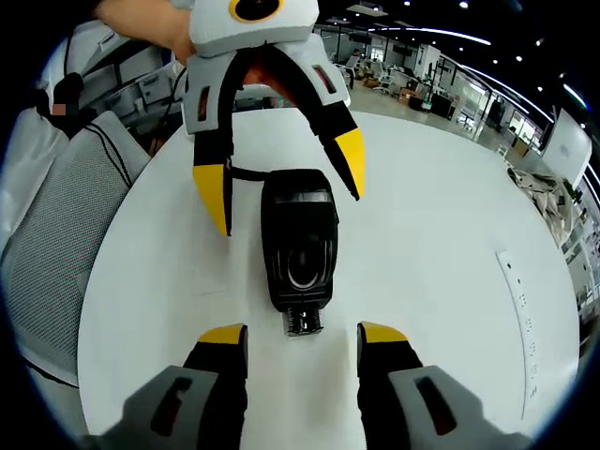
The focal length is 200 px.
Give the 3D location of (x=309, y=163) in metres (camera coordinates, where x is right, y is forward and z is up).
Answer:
(0.009, 0.271, 0.097)

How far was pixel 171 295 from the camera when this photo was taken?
14.7 cm

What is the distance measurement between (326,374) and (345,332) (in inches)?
1.46

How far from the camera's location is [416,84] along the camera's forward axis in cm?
298.2

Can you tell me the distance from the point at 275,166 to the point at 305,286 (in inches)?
7.94

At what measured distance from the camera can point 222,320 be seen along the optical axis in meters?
0.140

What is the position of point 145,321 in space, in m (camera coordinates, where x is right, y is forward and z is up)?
(-0.147, 0.127, -0.083)

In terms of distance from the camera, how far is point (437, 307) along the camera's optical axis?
0.149m

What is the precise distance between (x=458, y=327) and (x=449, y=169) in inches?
12.33

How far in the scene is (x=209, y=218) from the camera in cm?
20.3

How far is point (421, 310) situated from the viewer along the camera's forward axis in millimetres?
148

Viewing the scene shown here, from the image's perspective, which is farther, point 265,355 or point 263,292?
point 263,292

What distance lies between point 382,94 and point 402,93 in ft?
1.760

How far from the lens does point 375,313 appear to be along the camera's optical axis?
0.486ft

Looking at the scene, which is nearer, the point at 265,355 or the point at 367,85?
the point at 265,355

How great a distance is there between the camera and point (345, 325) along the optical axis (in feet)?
0.467

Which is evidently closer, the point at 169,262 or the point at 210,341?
the point at 210,341

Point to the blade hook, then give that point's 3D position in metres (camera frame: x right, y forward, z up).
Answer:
(303, 322), at (0.000, 0.127, -0.062)
